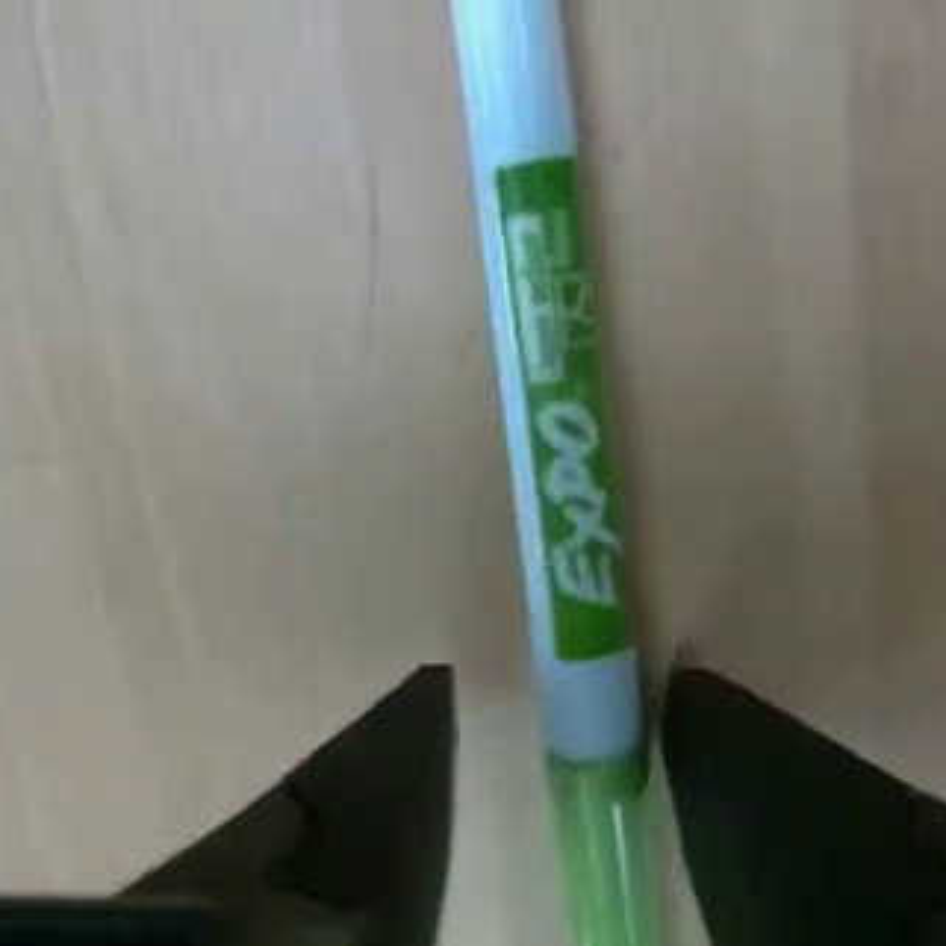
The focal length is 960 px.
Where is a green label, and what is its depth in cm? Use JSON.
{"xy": [543, 254], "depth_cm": 9.3}
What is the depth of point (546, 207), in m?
0.093
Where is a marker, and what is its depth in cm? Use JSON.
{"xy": [511, 48], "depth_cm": 9.0}
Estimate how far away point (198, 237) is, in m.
0.110
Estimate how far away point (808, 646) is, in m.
0.102
